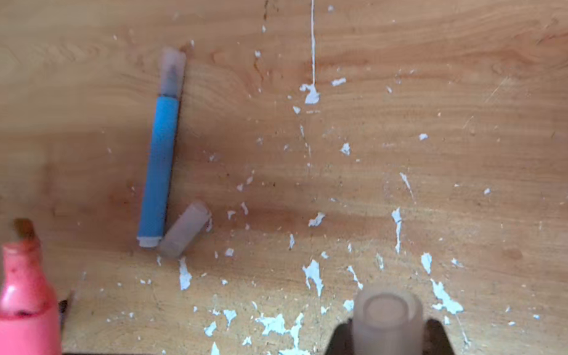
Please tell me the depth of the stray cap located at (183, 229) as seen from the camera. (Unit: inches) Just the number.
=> 12.3
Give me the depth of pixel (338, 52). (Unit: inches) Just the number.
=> 10.8
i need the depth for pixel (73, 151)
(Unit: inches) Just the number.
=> 15.6
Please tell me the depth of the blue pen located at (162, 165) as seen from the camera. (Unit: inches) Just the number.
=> 12.9
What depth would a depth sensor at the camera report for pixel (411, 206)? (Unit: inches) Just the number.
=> 9.2
